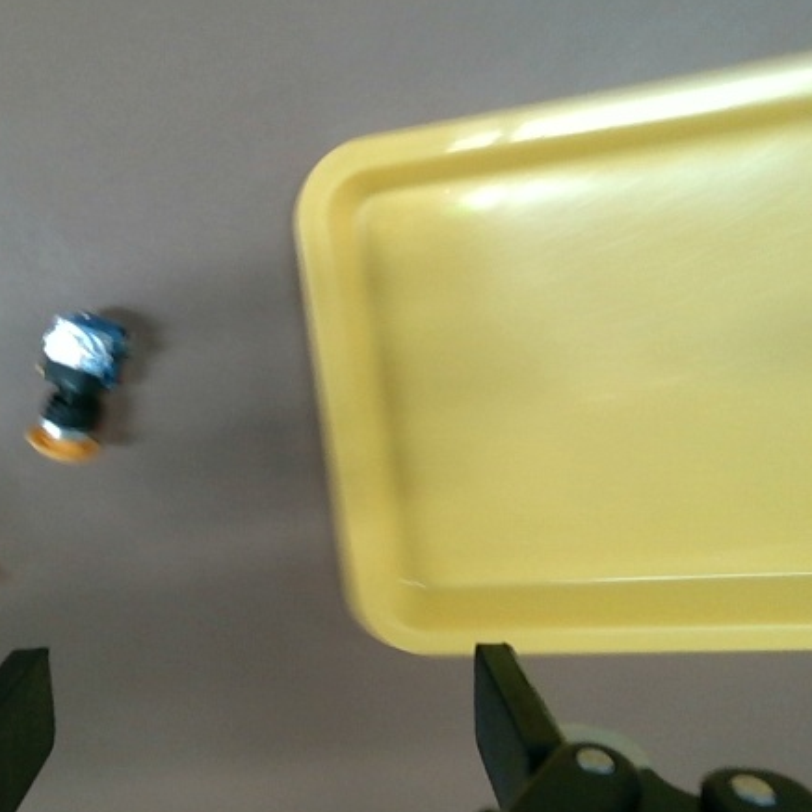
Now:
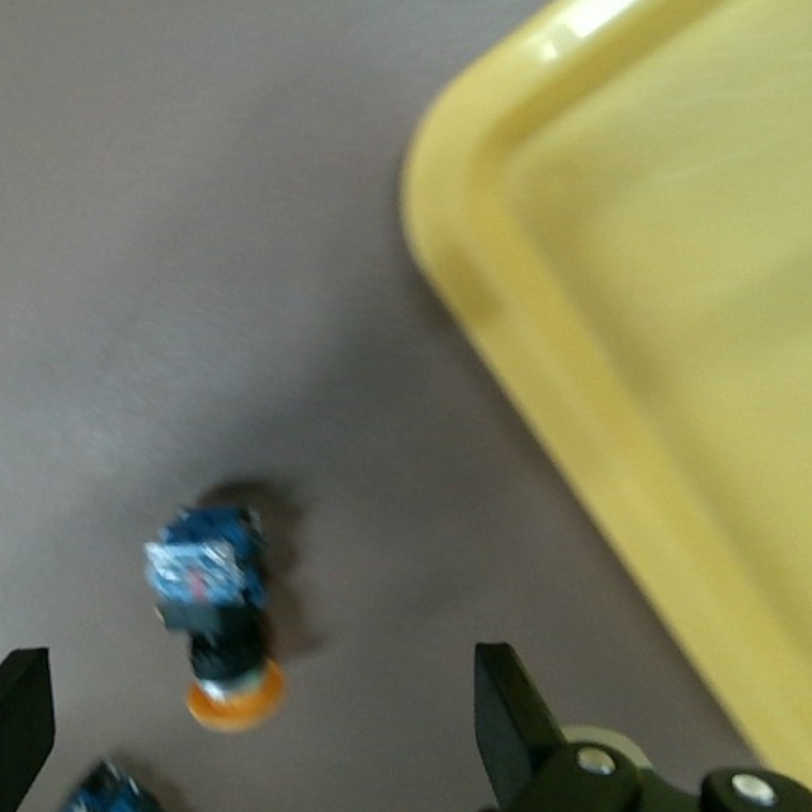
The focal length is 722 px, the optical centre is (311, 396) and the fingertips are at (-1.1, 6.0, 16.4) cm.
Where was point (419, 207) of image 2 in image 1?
[305, 196]
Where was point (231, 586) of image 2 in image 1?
[100, 365]
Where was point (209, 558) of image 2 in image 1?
[94, 341]
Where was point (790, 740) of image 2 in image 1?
[381, 601]
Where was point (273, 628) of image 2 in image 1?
[105, 415]
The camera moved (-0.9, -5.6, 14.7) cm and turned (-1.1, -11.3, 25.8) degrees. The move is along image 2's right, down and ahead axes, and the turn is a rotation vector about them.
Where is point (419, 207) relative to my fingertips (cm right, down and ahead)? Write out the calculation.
In image 1: (305, 196)
Lens distortion: small
Without the rotation = (305, 196) rotated by (1.1, 11.3, -25.8) degrees = (353, 171)
Disparity in x = 353 - 419 = -66 px
Pixels from centre = 353 - 311 = 42 px
Depth = (focal length × move right - pixels from centre × move ahead) / disparity = (722 × (-0.9) - 42 × 14.7) / (-66) = (-649.8 - 617.4) / (-66) = -1267.2 / (-66) = 19.2 cm
Right of the camera = (x - centre x) × depth / focal length = (419 - 311) × 19.2 / 722 = 2.9 cm
Down from the camera = (y - centre y) × depth / focal length = (207 - 396) × 19.2 / 722 = -5.0 cm
From the fingertips = (right, down, depth) - fingertips = (2.9, -5.0, 19.2) - (-1.1, 6.0, 16.4) = (4.0, -11.0, 2.8) cm
Between the fingers? no
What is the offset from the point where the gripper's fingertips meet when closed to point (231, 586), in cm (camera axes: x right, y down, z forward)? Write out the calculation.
In image 1: (100, 365)
Lens distortion: small
Without the rotation = (100, 365) rotated by (1.1, 11.3, -25.8) degrees = (248, 414)
Disparity in y = 414 - 586 = -172 px
Pixels from centre = 414 - 396 = 18 px
Depth = (focal length × move down - pixels from centre × move ahead) / disparity = (722 × (-5.6) - 18 × 14.7) / (-172) = (-4043.2 - 264.6) / (-172) = -4307.8 / (-172) = 25.0 cm
Right of the camera = (x - centre x) × depth / focal length = (231 - 311) × 25.0 / 722 = -2.8 cm
Down from the camera = (y - centre y) × depth / focal length = (586 - 396) × 25.0 / 722 = 6.6 cm
From the fingertips = (right, down, depth) - fingertips = (-2.8, 6.6, 25.0) - (-1.1, 6.0, 16.4) = (-1.7, 0.6, 8.6) cm
Between the fingers? no
